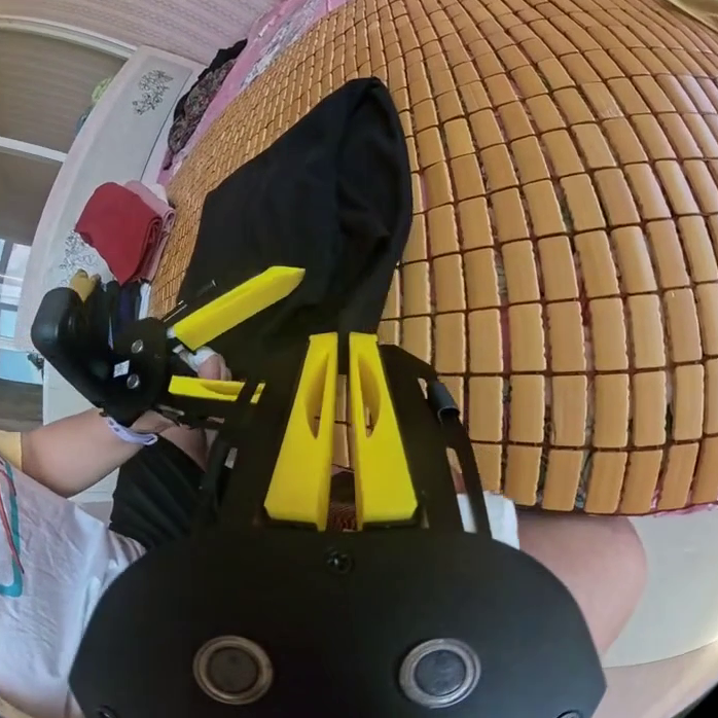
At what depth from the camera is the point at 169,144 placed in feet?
3.08

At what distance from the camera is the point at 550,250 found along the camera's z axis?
0.476 ft

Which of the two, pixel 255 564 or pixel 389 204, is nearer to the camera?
pixel 255 564

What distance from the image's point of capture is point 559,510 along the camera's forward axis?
137mm

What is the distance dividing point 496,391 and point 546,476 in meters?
0.06

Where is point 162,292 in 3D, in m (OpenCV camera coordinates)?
(-0.518, -0.167, 0.634)

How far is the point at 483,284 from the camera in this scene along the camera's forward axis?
17.2 cm

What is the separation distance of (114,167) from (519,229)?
168.2cm

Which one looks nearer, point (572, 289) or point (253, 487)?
point (253, 487)

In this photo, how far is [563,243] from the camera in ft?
0.46

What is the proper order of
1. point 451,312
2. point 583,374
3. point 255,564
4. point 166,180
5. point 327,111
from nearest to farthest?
point 255,564
point 583,374
point 451,312
point 327,111
point 166,180

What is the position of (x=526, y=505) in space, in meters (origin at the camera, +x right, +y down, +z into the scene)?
(0.104, 0.092, 0.150)

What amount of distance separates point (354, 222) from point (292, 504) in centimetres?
22.1

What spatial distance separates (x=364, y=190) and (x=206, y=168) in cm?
61.9

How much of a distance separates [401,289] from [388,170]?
107 mm

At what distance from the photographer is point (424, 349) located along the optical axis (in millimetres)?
195

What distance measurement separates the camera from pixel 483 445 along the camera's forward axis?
167mm

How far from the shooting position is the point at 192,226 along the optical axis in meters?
0.54

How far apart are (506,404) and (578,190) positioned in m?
0.14

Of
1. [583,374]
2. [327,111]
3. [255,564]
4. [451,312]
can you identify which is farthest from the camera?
[327,111]

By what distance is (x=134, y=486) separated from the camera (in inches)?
14.98

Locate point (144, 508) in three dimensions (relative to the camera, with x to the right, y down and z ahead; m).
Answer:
(-0.337, 0.249, 0.350)

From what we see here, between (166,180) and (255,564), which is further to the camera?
(166,180)
